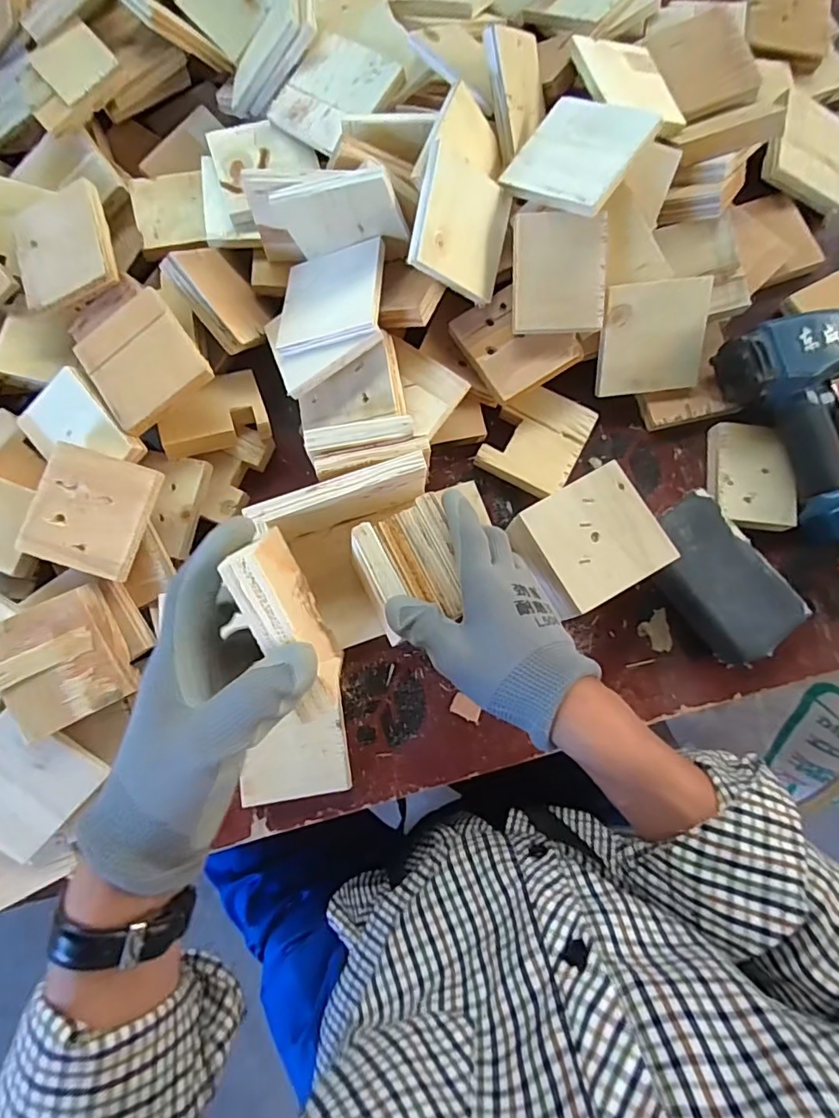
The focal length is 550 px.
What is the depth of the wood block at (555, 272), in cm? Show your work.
Edge pixels: (559, 210), (559, 334)
Actual size ~ 10.2 cm
Apparent size = 334 - 210 = 124 px
Distance = focal length * actual size / apparent size = 550 * 10.2 / 124 = 45.2 cm
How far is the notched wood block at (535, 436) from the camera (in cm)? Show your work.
Edge pixels: (560, 394), (512, 485)
Actual size ~ 9.4 cm
Apparent size = sqrt((560 - 512)**2 + (485 - 394)**2) = 103 px
Distance = focal length * actual size / apparent size = 550 * 9.4 / 103 = 50.2 cm
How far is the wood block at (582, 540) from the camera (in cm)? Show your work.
Edge pixels: (534, 576), (647, 506)
Actual size ~ 11.0 cm
Apparent size = sqrt((647 - 534)**2 + (576 - 506)**2) = 133 px
Distance = focal length * actual size / apparent size = 550 * 11.0 / 133 = 45.5 cm
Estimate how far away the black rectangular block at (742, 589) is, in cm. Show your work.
Edge pixels: (658, 518), (777, 649)
Actual size ~ 15.3 cm
Apparent size = sqrt((777 - 658)**2 + (649 - 518)**2) = 177 px
Distance = focal length * actual size / apparent size = 550 * 15.3 / 177 = 47.5 cm
